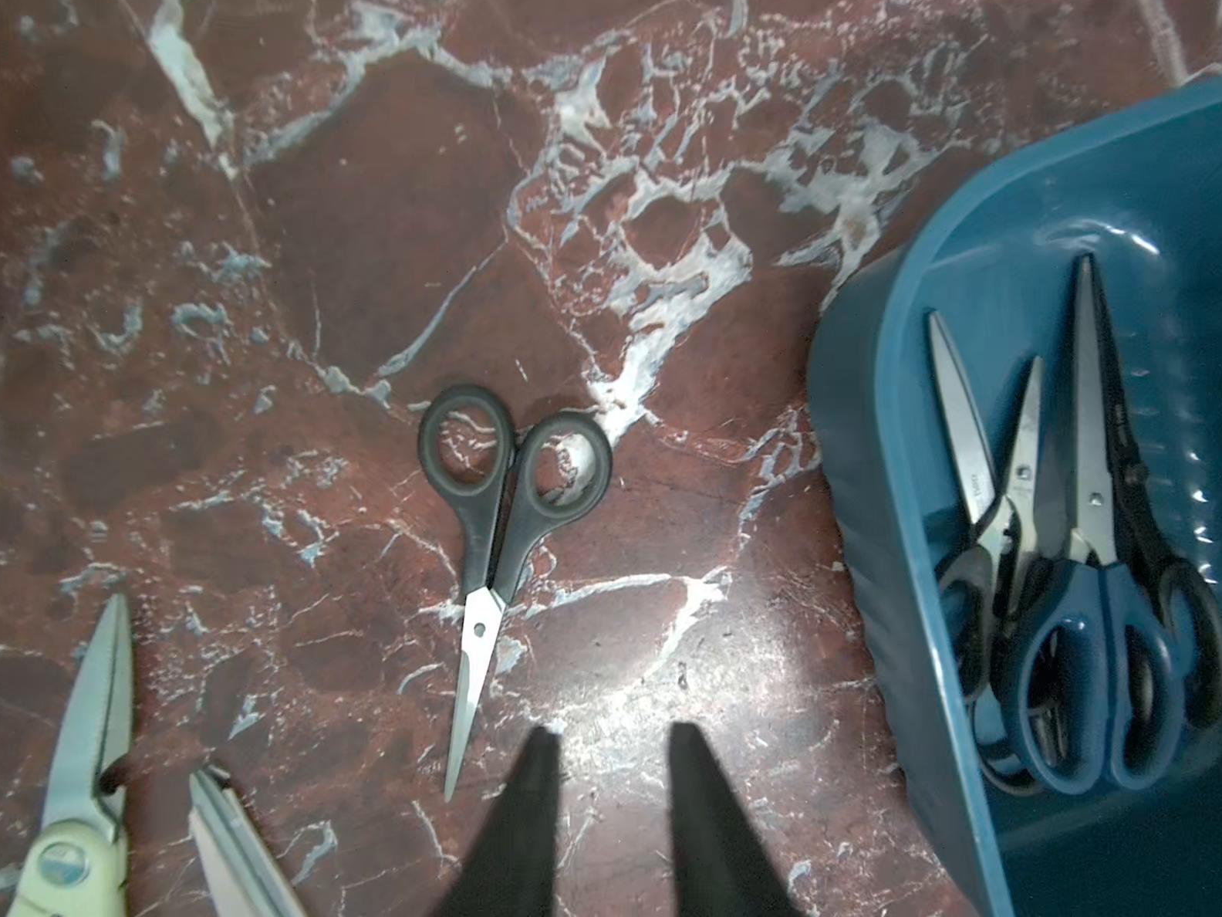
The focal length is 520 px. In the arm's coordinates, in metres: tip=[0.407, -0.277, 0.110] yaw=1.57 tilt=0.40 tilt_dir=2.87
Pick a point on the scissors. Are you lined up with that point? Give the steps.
Scissors: at (497, 552)
Spot straight below the gripper: (585, 578)
Error right in the image ≈ -0.030 m
Error up in the image ≈ 0.011 m
Image right, in the arm's axes = (cos(yaw), sin(yaw)) = (cos(1.57), sin(1.57)) = (0.001, 1.000)
Image up, in the arm's axes = (-sin(yaw), cos(yaw)) = (-1.000, 0.001)
Move = error right · image right + error up · image up = -0.030 · (0.001, 1.000) + 0.011 · (-1.000, 0.001) = (-0.011, -0.030) m
New position = tip + move = (0.407, -0.277) + (-0.011, -0.030) = (0.396, -0.307) m
Length of the move = √((-0.011)² + (-0.030)²) = 0.032 m
Lined up (within 0.02 m)? 0.032 ≥ 0.02, so no
